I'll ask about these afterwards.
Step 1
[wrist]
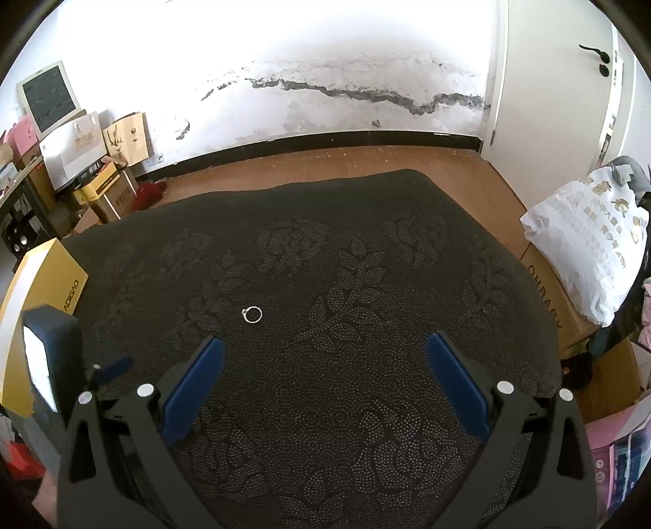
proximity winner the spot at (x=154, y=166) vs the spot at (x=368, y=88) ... the spot at (x=368, y=88)
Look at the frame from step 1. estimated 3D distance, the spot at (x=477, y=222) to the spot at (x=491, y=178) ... 1258 mm
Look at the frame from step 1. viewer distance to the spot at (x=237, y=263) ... 298 mm
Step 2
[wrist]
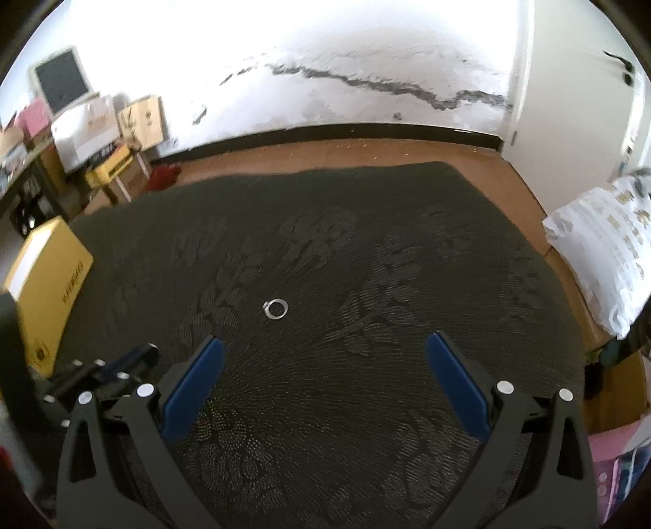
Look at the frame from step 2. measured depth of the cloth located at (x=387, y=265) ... 250 mm
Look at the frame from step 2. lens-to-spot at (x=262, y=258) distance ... 268 mm
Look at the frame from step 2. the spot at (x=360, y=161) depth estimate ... 1218 mm
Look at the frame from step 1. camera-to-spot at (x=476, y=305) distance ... 236 mm
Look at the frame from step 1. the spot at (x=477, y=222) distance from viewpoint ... 318 mm
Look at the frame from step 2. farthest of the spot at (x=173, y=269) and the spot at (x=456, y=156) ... the spot at (x=456, y=156)
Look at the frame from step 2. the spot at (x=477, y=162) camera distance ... 1203 mm
